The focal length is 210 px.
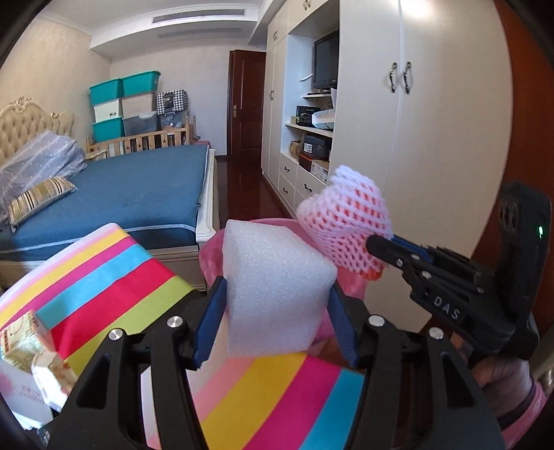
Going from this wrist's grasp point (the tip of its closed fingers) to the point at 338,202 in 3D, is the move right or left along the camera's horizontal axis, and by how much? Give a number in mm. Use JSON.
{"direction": "right", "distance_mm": 51}

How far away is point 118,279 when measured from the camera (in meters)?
0.262

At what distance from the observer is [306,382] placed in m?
0.177

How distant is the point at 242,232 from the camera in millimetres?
125

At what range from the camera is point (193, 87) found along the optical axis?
2976 millimetres

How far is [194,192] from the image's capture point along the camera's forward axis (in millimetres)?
942

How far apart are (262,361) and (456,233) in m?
0.601

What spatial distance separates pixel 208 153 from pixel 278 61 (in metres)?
1.257

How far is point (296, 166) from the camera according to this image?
165.1cm

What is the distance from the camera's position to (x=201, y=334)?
2.79 inches

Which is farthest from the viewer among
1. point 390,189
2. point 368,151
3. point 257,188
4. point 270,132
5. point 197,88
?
point 197,88

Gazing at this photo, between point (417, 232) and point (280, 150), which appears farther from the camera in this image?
point (280, 150)

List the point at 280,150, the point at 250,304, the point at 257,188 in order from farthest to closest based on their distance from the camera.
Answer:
1. the point at 257,188
2. the point at 280,150
3. the point at 250,304

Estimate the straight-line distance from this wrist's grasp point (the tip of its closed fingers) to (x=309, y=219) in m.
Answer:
0.078

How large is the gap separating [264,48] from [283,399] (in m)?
4.395

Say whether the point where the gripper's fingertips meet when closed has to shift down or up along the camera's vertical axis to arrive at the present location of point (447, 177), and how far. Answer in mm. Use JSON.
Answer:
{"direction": "up", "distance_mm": 183}

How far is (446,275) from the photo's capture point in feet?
0.355

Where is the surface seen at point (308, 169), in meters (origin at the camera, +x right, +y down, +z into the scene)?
(0.222, -0.410, 1.439)

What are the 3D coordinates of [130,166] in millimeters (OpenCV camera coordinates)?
(-1096, -463, 1280)

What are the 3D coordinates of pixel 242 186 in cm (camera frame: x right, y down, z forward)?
(-44.3, -53.9, 273.4)

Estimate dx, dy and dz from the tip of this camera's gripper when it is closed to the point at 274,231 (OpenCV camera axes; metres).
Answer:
(-0.001, -0.033, 0.008)

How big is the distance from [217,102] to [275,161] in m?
2.124

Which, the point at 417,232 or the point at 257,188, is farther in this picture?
the point at 257,188

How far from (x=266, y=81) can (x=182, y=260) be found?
98.29 inches

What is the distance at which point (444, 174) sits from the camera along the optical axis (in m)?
0.468

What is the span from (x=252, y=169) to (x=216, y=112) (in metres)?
1.331
